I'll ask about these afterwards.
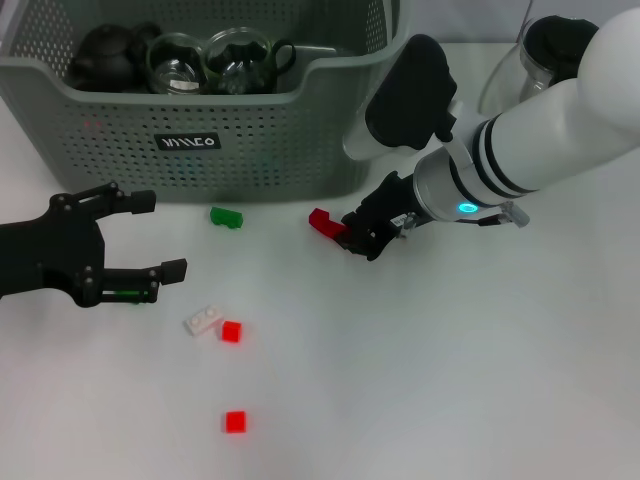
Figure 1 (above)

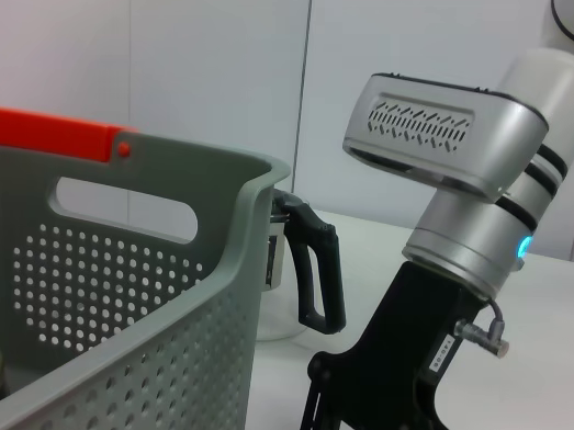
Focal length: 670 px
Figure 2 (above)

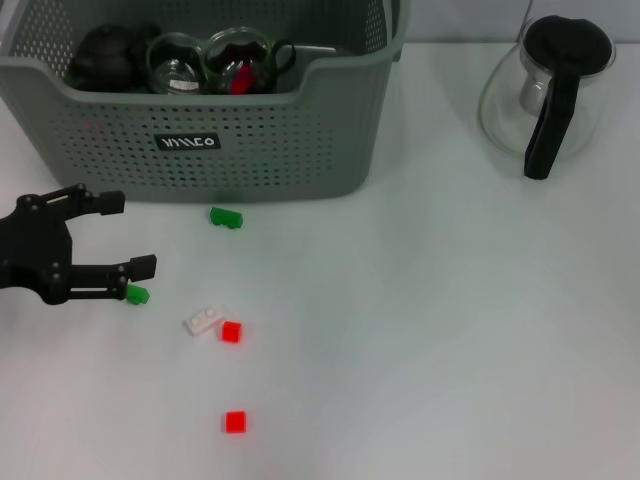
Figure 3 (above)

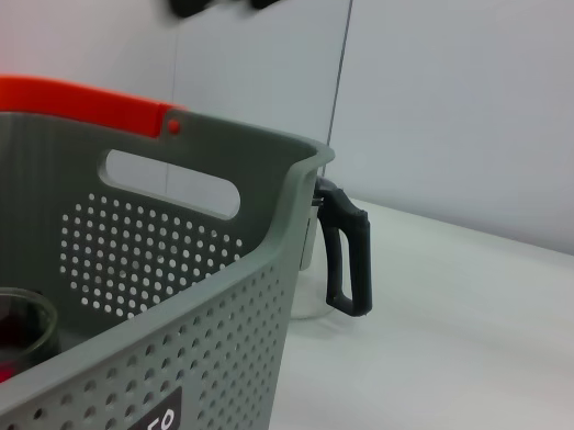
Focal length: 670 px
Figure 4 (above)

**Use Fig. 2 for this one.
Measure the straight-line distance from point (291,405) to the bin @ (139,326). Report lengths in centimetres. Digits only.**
27.0

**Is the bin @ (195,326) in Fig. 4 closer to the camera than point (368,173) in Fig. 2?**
yes

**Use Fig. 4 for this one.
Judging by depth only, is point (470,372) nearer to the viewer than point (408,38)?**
yes

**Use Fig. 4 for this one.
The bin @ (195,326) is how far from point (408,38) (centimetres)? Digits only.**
71.9

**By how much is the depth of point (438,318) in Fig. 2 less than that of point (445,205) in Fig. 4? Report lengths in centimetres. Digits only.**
60.8

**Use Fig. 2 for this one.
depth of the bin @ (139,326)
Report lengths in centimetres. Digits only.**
24.0

